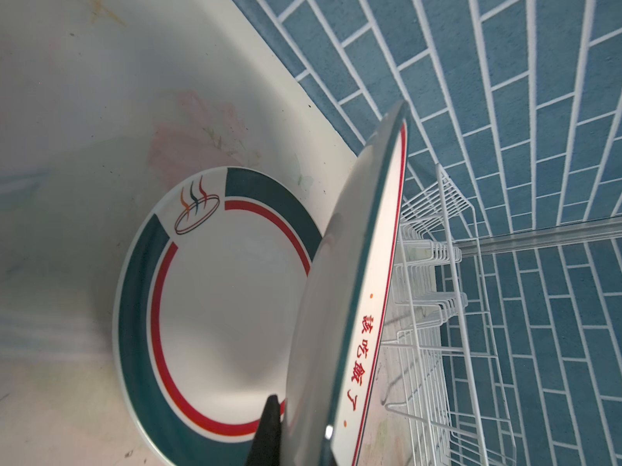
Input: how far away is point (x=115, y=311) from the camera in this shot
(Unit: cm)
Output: 12.0 cm
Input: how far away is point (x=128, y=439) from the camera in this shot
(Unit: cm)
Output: 12.1 cm
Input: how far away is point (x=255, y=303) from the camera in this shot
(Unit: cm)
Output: 20.5 cm
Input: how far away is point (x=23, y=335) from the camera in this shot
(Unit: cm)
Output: 9.9 cm
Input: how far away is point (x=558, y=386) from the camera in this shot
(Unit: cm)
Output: 57.4 cm
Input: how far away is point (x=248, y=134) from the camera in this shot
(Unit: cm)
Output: 23.4 cm
